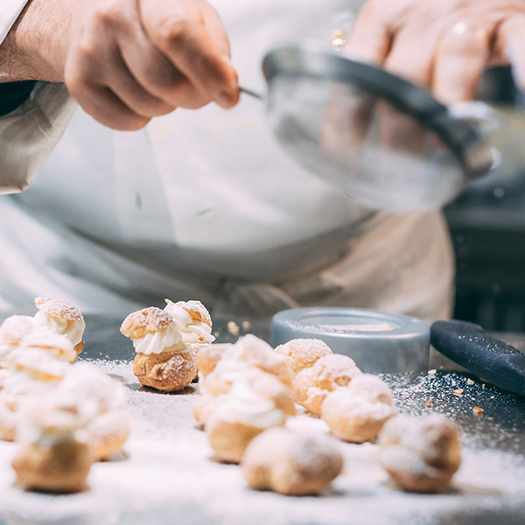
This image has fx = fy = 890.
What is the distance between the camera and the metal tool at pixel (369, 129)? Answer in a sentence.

Looking through the camera, the metal tool at pixel (369, 129) is about 0.570 meters away.

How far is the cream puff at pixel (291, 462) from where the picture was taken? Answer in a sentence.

Seen from the camera, the cream puff at pixel (291, 462) lies at a depth of 0.464 meters.

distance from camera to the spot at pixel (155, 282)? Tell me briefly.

The spot at pixel (155, 282) sits 0.912 meters from the camera.

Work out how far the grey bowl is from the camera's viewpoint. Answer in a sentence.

The range from the camera to the grey bowl is 0.661 meters.

